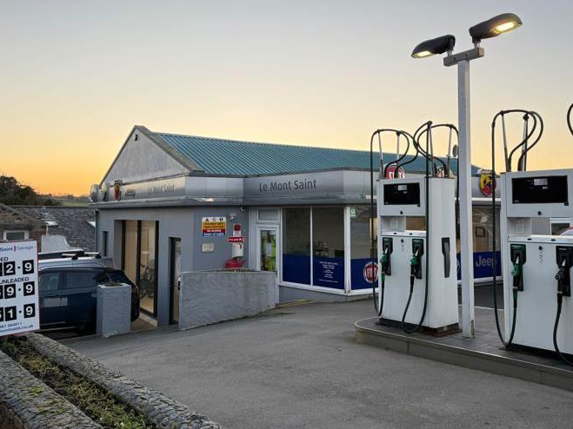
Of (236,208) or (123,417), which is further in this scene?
(236,208)

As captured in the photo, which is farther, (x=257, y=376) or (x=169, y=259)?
(x=169, y=259)

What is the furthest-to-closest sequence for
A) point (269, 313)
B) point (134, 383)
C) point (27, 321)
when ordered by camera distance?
point (269, 313) > point (27, 321) > point (134, 383)

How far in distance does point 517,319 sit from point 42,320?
10535 millimetres

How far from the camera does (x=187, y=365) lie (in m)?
7.53

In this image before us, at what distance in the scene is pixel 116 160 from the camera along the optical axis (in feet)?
74.0

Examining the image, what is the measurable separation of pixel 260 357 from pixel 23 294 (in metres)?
3.50

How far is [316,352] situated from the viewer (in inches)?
299

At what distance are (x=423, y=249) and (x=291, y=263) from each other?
694 centimetres

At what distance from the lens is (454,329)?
7.35 meters

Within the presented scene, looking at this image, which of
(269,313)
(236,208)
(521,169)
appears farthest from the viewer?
(236,208)

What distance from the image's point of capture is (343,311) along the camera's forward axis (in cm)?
1115

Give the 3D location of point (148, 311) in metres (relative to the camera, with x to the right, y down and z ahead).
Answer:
(-4.87, 3.42, 18.25)

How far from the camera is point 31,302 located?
7.46 metres

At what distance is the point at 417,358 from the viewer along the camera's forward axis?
22.5 feet

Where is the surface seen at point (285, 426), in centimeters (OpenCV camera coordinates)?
(-1, 197, 474)

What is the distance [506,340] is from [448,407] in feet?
5.89

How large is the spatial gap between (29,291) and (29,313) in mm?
322

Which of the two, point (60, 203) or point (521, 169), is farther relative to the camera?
point (60, 203)

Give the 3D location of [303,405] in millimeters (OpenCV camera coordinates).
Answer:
(181, 1981, 5278)

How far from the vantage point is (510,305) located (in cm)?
616

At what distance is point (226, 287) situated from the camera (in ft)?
40.3

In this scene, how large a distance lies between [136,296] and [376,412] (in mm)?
10192
